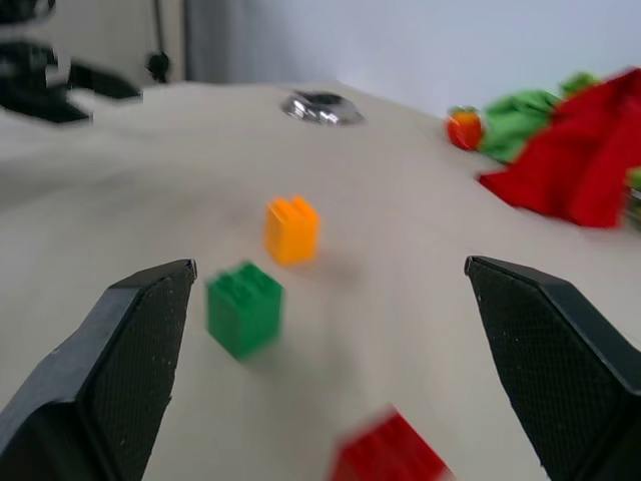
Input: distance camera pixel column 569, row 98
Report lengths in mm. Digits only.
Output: 502
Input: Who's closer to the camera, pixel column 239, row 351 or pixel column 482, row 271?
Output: pixel column 482, row 271
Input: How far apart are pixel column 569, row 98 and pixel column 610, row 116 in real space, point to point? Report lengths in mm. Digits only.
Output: 99
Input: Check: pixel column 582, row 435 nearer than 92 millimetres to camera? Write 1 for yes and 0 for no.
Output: 1
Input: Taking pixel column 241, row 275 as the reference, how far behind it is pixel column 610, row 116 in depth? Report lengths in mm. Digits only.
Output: 193
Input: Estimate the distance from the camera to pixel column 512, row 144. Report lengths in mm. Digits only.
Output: 567
